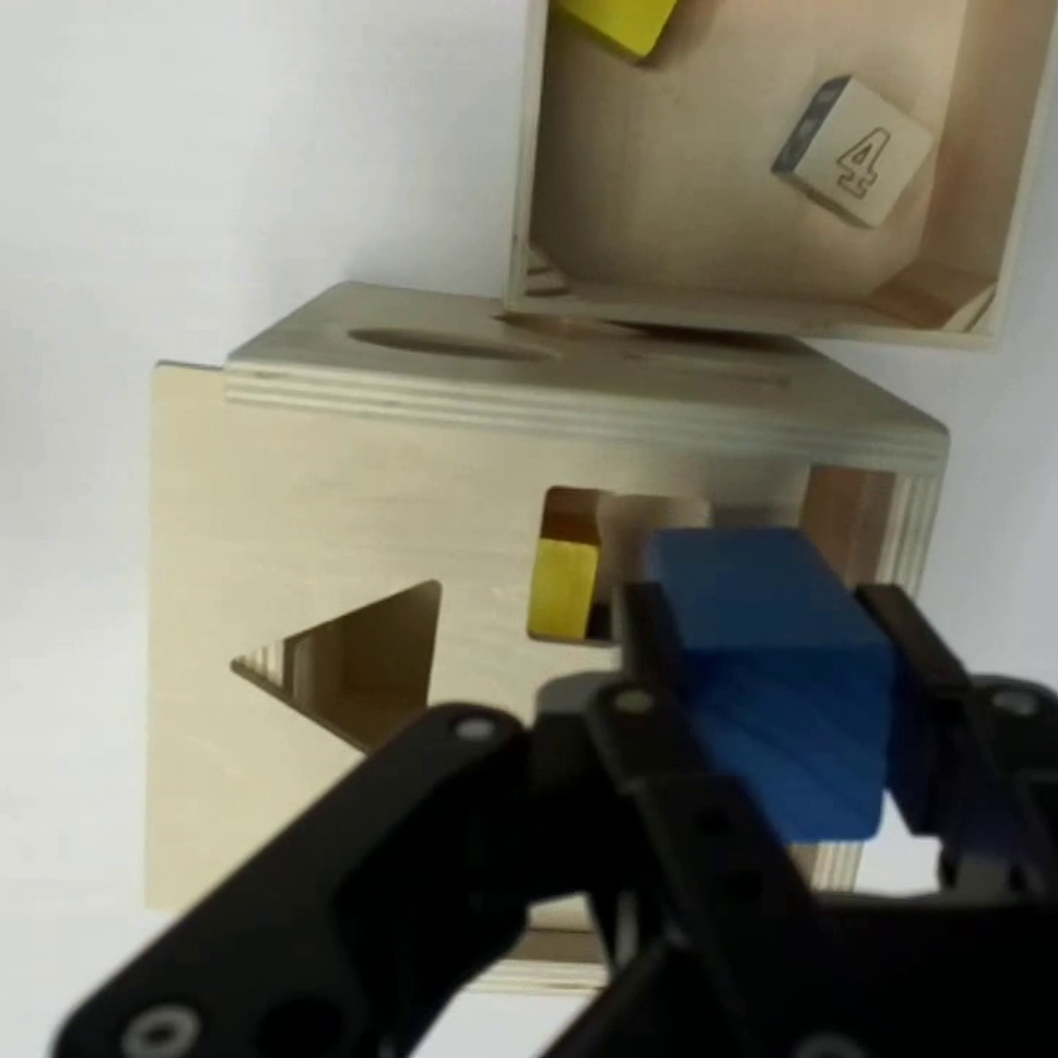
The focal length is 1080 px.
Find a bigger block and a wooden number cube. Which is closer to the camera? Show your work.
Bigger block: at (779, 676), depth: about 14.3 cm
Wooden number cube: at (857, 152), depth: about 30.1 cm
Compare the depths: 14.3 < 30.1
Closer to the camera: bigger block
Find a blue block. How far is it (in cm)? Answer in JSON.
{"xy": [778, 588], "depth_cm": 16.1}
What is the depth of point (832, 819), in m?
0.147
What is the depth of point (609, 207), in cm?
32.8
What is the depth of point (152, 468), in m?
0.217
